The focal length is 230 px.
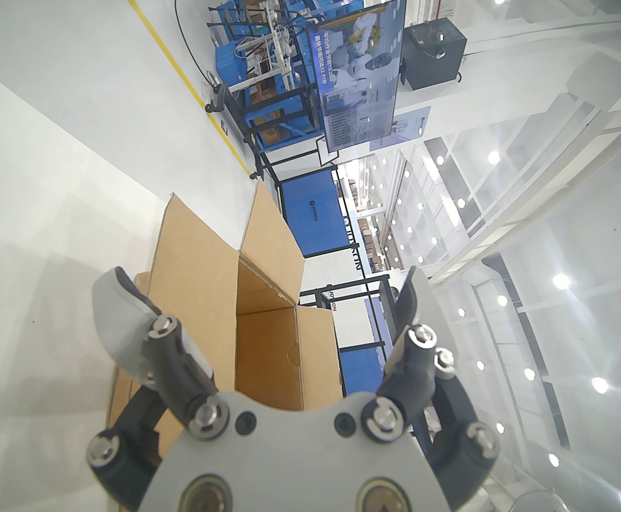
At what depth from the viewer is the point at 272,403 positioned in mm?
488

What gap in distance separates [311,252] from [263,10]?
10.845 feet

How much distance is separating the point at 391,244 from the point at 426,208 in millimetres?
1124

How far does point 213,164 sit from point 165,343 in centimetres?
222.3

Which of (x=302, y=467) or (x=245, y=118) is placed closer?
(x=302, y=467)

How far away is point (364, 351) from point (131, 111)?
124.76 inches

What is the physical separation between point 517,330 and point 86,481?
236.35 inches

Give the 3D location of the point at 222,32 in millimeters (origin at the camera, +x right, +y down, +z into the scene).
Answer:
(-988, -3021, 2893)

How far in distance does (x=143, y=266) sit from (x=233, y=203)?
2.018m

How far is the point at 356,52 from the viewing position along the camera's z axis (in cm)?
196.5

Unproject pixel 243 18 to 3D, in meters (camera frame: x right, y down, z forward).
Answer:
(-0.725, -3.269, 2.928)

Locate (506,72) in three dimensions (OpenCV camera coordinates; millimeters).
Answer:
(2853, -2558, 2845)

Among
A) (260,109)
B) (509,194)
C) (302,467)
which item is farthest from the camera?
(509,194)

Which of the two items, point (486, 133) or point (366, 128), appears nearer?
point (366, 128)

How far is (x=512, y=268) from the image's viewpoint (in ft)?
13.854

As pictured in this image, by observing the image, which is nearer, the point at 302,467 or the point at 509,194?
the point at 302,467

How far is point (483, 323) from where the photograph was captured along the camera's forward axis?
482.2 cm

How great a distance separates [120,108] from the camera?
113.2 cm

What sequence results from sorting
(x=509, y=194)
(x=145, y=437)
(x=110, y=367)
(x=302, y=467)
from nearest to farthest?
(x=302, y=467)
(x=145, y=437)
(x=110, y=367)
(x=509, y=194)

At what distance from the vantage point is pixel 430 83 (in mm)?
3001

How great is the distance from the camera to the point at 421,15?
3.297 meters

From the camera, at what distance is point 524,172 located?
358.9 centimetres

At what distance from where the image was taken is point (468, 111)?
10.468 feet
